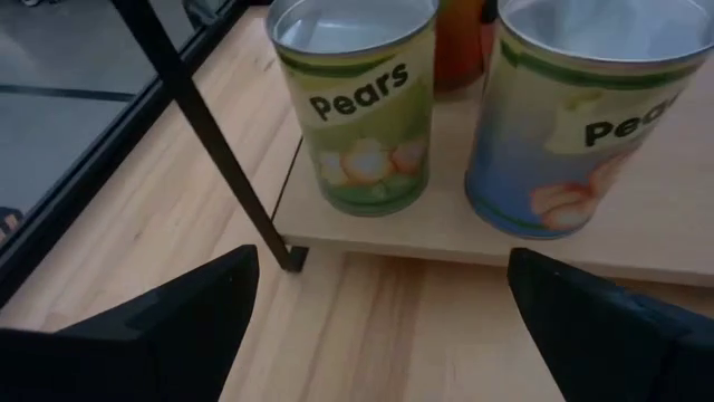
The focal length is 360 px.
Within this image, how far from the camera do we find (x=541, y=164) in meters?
0.139

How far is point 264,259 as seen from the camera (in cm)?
23.3

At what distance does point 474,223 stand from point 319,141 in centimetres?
8.9

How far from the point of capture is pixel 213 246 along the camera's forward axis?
0.242 m

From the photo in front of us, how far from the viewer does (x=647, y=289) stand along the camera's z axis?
0.197 metres

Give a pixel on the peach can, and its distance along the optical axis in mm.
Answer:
[591, 112], 114 mm

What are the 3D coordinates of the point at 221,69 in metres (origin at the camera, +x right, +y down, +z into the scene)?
(-0.143, -0.140, 0.373)

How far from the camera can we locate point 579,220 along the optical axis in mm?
165

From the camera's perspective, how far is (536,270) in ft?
0.310

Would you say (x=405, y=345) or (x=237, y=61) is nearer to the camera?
(x=405, y=345)

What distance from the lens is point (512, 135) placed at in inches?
5.43

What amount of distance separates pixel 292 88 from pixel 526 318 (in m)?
0.116

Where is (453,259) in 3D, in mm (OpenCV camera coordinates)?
(48, 28, 184)

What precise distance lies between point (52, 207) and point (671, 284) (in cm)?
40.7

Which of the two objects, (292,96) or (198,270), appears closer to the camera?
(198,270)

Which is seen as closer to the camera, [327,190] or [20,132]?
[327,190]

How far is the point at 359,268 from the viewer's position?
8.75 inches

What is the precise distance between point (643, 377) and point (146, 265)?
25.9 cm
